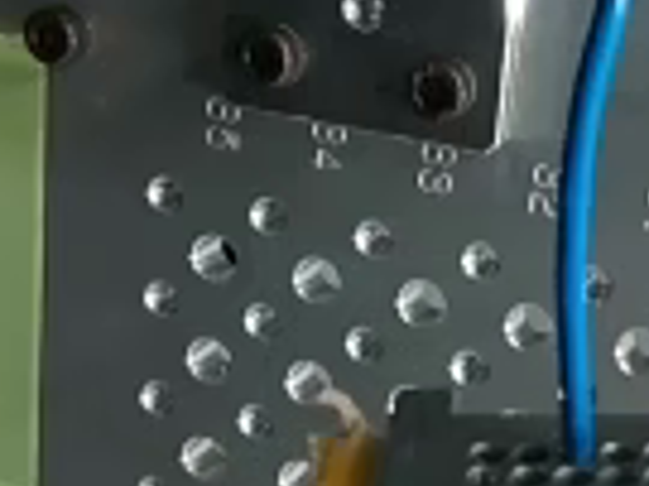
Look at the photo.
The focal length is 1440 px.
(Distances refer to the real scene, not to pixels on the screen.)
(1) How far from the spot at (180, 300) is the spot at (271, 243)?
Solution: 23 millimeters
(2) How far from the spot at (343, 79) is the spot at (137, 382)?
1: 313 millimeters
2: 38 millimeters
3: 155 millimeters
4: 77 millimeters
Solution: 4
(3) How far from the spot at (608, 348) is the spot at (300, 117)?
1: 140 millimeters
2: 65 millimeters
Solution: 2
